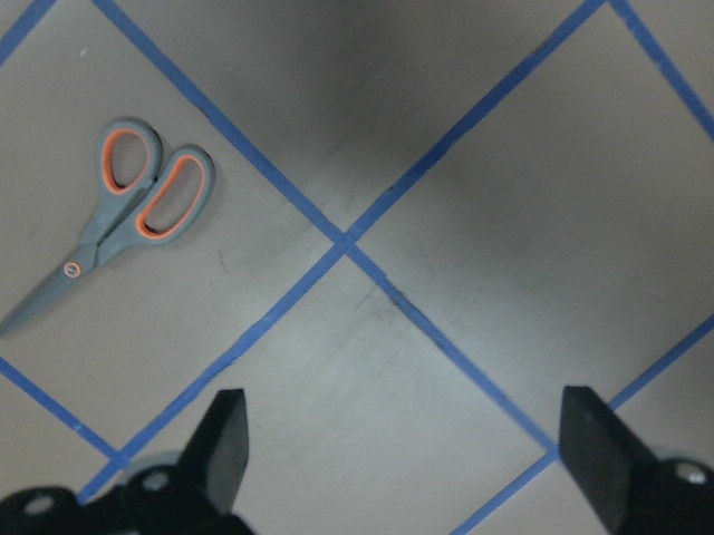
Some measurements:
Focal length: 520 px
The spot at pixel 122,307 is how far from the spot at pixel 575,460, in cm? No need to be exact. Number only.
33
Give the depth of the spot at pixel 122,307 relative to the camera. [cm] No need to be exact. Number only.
37
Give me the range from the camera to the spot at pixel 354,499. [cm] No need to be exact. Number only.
42
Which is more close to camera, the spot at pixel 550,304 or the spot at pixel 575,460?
spot at pixel 575,460
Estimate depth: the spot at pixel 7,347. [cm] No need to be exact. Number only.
37
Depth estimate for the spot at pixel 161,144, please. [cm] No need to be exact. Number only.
35
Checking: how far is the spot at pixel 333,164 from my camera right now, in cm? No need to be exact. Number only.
36
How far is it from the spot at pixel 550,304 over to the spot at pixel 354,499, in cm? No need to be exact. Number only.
22
